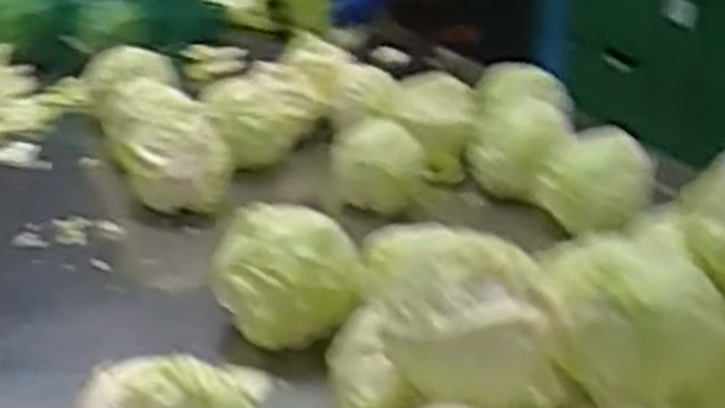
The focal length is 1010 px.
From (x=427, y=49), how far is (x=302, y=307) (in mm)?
1090

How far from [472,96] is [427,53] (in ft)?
1.78

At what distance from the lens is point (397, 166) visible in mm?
1165

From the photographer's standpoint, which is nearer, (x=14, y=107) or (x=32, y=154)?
(x=32, y=154)

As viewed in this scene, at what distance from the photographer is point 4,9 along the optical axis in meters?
1.59

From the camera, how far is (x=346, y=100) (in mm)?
1415

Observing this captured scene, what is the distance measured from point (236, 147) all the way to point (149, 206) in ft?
0.49

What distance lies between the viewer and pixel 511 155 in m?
1.29

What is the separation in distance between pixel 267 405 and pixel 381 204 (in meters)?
0.42

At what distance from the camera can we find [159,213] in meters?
1.17

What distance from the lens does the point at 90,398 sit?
660 millimetres

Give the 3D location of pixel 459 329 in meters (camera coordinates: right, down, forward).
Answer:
(0.063, 0.081, 0.655)

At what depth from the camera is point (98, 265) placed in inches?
40.80

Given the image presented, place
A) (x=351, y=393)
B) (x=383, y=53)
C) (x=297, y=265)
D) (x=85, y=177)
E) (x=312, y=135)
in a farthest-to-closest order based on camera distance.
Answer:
(x=383, y=53) > (x=312, y=135) > (x=85, y=177) > (x=297, y=265) > (x=351, y=393)

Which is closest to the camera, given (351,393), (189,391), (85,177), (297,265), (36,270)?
(189,391)

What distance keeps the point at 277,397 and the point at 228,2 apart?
1373mm

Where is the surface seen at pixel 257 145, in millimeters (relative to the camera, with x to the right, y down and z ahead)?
(-133, -74, 1276)

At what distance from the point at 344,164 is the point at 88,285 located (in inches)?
13.18

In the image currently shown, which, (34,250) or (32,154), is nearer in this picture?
(34,250)

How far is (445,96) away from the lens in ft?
4.46

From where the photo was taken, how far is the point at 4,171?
1.29 metres

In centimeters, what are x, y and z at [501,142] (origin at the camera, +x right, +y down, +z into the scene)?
(17.8, -7.9, 130.3)

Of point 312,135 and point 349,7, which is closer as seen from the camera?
point 312,135
